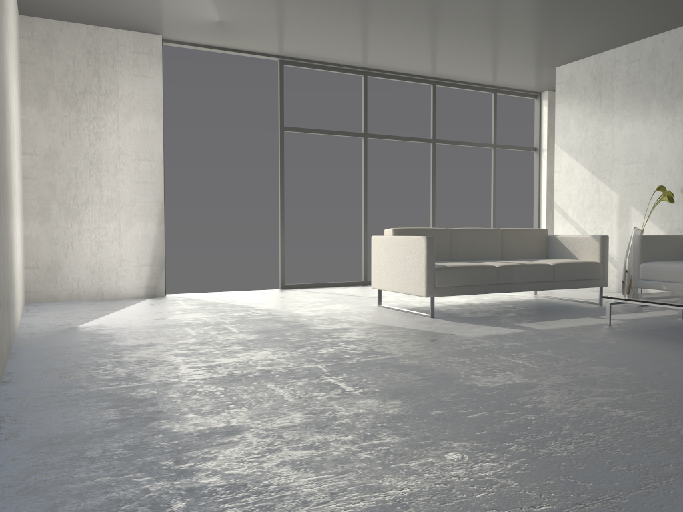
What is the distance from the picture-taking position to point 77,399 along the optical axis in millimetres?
2180

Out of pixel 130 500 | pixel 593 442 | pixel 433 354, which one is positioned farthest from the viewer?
pixel 433 354

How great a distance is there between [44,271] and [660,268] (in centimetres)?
522

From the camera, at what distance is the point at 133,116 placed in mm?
5545

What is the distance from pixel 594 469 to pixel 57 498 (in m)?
1.32

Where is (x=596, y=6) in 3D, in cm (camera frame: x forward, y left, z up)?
(493, -212, 208)

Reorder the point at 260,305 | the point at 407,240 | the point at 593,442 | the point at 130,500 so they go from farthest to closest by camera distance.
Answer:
the point at 260,305 → the point at 407,240 → the point at 593,442 → the point at 130,500

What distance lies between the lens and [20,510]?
1.31 metres

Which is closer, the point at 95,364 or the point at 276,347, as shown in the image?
the point at 95,364

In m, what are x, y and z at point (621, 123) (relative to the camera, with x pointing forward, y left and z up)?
(5.99, -2.84, 1.35)

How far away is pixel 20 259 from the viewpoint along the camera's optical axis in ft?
14.5

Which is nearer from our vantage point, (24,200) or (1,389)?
(1,389)

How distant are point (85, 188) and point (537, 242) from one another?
13.7 feet

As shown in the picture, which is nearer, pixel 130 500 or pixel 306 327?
pixel 130 500

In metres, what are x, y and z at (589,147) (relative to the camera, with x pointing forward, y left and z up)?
(6.35, -2.67, 1.16)

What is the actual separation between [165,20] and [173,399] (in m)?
4.13

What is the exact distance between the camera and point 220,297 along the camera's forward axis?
5.70 metres

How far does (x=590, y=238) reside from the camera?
5.11 meters

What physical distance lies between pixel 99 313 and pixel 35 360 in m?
1.70

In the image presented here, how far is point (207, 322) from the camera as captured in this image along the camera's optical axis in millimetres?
4074

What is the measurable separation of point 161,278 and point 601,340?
157 inches

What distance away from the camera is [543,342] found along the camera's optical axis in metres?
3.31

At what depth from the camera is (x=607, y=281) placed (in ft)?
16.6
